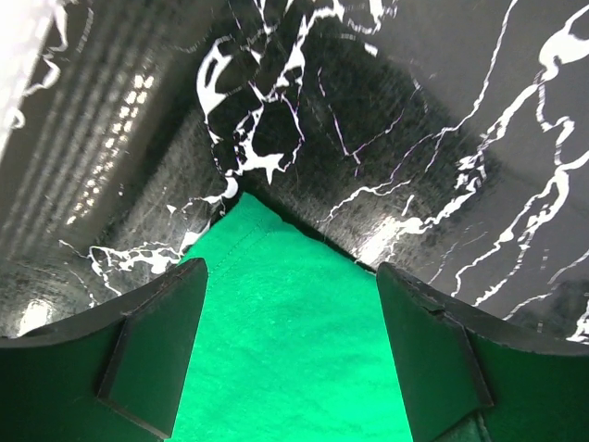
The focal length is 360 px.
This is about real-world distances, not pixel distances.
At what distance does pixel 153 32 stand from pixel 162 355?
114 mm

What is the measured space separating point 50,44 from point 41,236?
0.082m

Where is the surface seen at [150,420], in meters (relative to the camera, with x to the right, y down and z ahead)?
(-0.039, 0.053, 0.095)

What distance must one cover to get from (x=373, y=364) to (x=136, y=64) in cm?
20.4

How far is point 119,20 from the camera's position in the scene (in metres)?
0.131

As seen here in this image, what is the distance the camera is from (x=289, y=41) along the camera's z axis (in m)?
0.141

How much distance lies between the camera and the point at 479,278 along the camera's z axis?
0.205 metres

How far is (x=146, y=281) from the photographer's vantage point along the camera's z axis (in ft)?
0.587

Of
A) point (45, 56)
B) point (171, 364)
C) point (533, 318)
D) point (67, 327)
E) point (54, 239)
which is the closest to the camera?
point (67, 327)

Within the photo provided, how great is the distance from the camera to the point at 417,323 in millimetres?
104

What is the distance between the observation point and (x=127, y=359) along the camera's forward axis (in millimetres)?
81

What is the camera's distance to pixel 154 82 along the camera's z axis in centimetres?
14.1

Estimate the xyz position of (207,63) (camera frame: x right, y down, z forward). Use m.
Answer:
(-0.034, -0.061, 0.141)

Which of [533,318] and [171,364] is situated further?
[533,318]

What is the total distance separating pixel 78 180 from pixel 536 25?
0.204 meters

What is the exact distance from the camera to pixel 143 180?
0.157 meters

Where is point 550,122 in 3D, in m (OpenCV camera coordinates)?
(0.121, -0.046, 0.169)

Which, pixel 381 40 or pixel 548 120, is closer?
pixel 381 40

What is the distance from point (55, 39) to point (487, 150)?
7.35 inches

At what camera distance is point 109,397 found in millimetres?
74

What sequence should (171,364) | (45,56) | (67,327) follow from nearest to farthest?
1. (67,327)
2. (171,364)
3. (45,56)

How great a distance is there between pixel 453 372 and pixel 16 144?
174 mm

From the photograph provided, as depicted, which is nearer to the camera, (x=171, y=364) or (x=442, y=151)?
(x=171, y=364)
